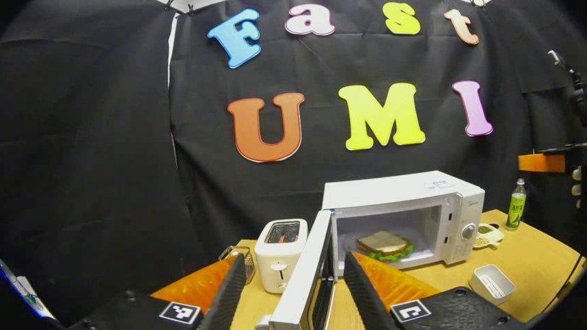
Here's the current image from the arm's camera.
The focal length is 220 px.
Q1. does point column 151, row 158 sit closer to the lens than point column 201, row 258 does
A1. Yep.

Q2. Let me know the depth of point column 377, row 16. I need it in mm.
A2. 729 mm.

Q3. What's the distance between point column 201, row 258 and point column 297, row 142 (mm)?
A3. 708 mm.

Q4. If you stretched a string from point column 204, row 236 straight to point column 377, row 16, how long would it be (mm)?
A4. 1361 mm.

Q5. Using depth, how far is point column 151, row 158 from point column 445, row 114 (mm)?
A5. 1191 mm.

Q6. Compare the depth of point column 324, row 204 and point column 204, row 236. Which is farther?
A6. Point column 204, row 236.

Q7. depth from camera for point column 297, row 142
I need it in mm.
A7. 821 mm.

Q8. Distance of point column 445, row 114 from the lens (mm)?
A8. 743 mm.

